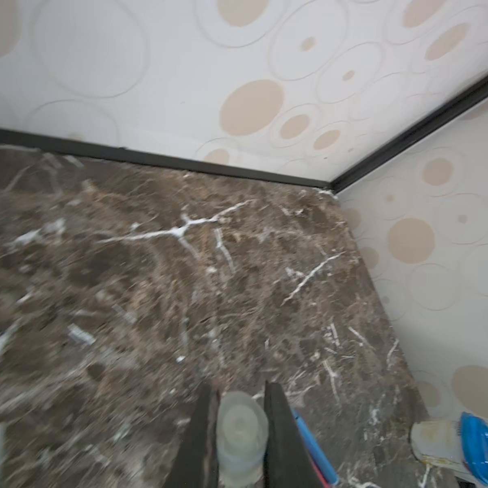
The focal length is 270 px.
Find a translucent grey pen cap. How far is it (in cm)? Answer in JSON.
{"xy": [242, 427], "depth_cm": 7.2}
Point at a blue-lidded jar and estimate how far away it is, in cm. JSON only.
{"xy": [457, 443], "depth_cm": 45.6}
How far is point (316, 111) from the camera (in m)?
0.48
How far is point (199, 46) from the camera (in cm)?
30.5
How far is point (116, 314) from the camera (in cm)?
28.3
